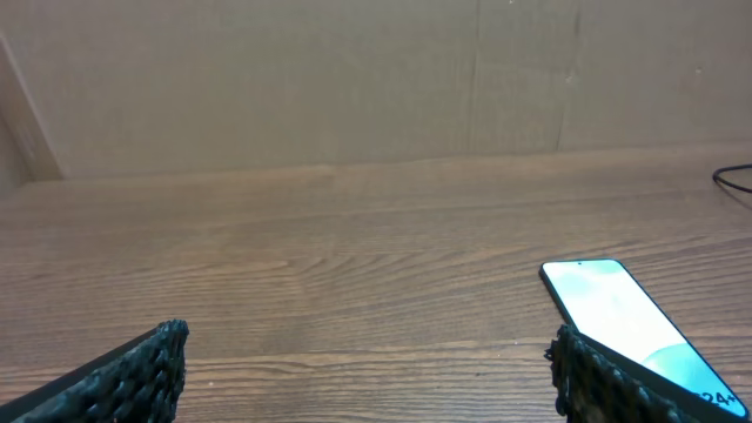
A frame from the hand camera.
For alignment with the phone, the direction of travel is right.
The approach depth from the fingertips to the phone is about 0.186m.
